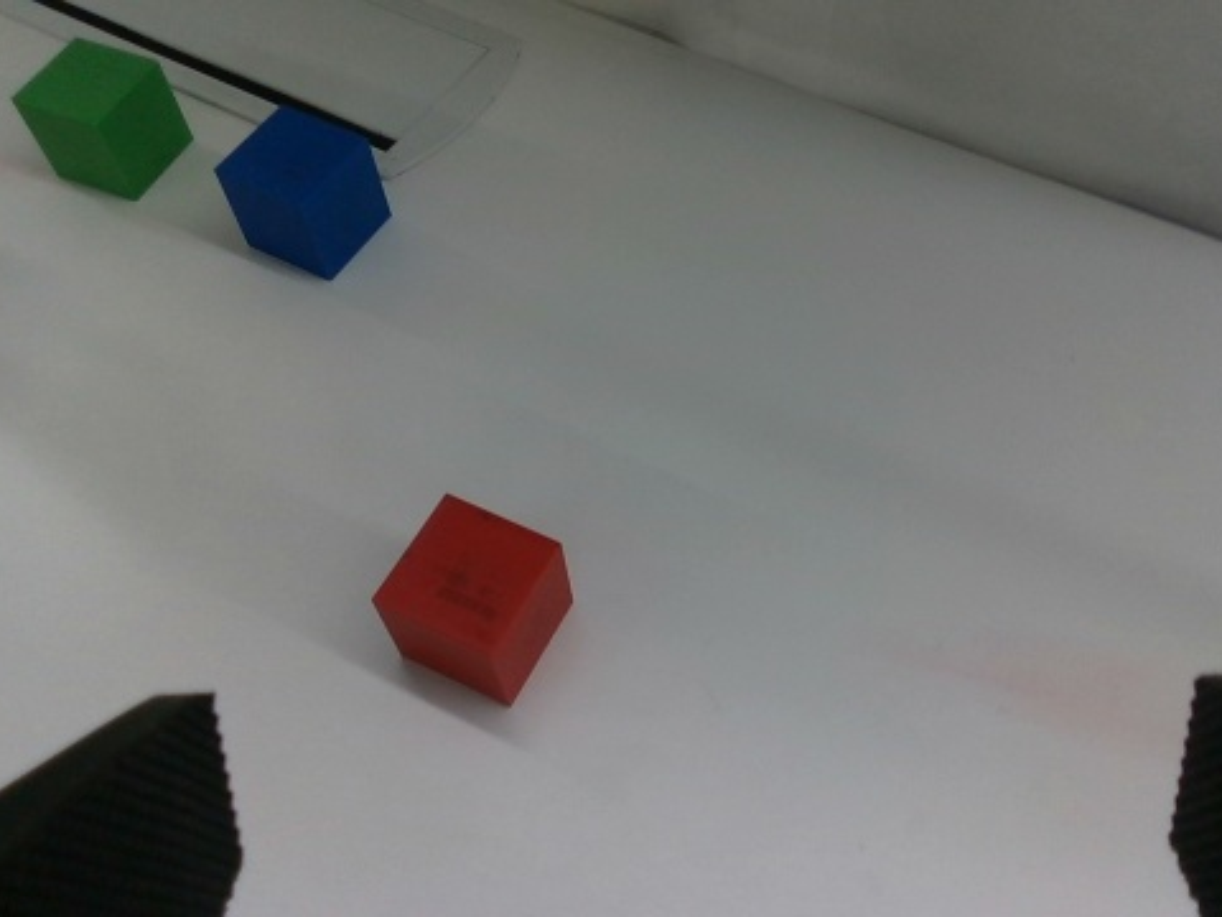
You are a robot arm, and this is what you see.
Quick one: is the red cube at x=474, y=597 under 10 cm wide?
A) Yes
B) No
A) Yes

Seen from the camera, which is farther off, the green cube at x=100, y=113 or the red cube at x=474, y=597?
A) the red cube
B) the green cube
B) the green cube

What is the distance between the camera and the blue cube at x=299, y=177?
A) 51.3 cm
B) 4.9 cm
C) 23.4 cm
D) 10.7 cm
A) 51.3 cm

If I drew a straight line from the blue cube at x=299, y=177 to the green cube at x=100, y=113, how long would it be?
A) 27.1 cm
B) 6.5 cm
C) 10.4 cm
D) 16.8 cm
C) 10.4 cm

